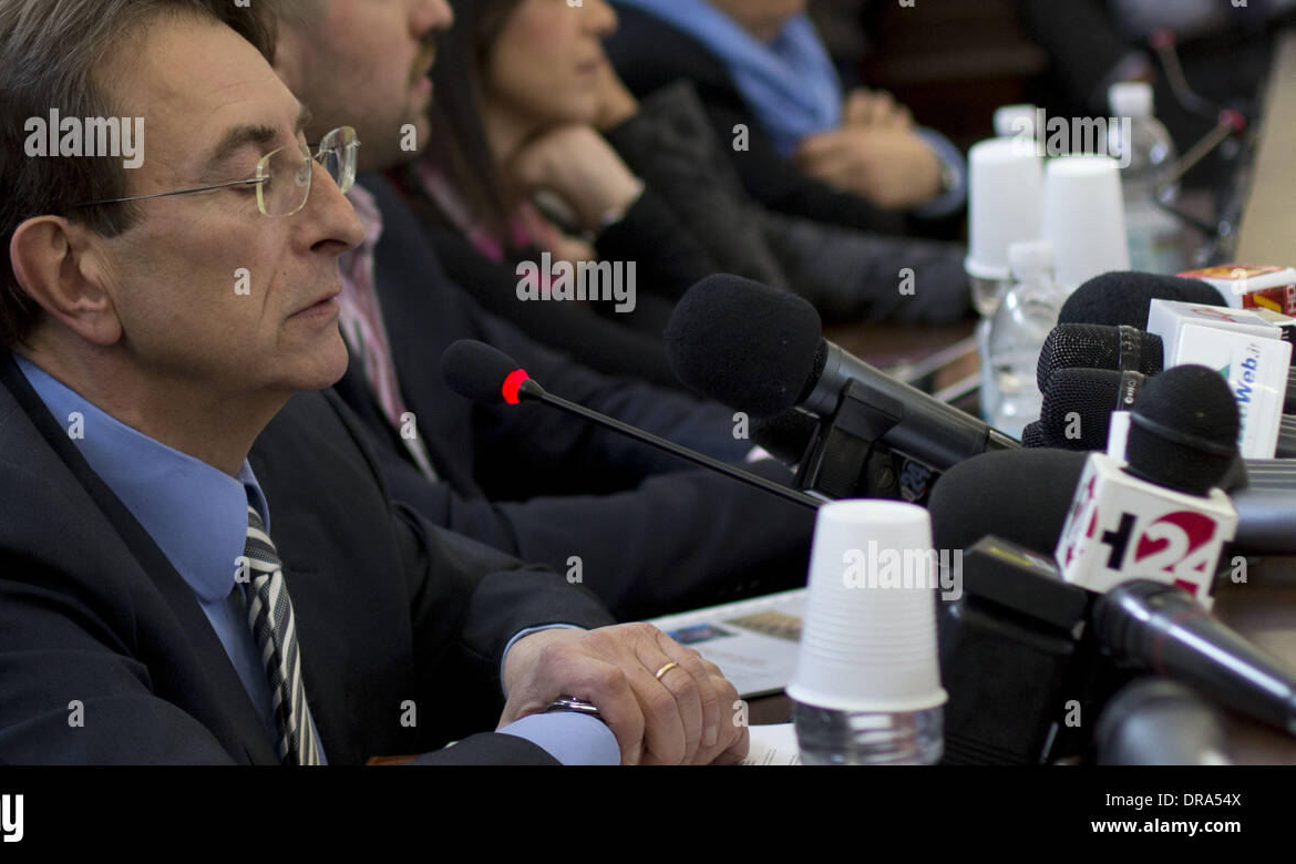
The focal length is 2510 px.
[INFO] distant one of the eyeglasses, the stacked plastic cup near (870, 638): the eyeglasses
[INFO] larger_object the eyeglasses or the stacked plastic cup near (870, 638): the eyeglasses
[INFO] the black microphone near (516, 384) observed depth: 1.31 meters
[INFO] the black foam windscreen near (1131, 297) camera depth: 1.28 meters
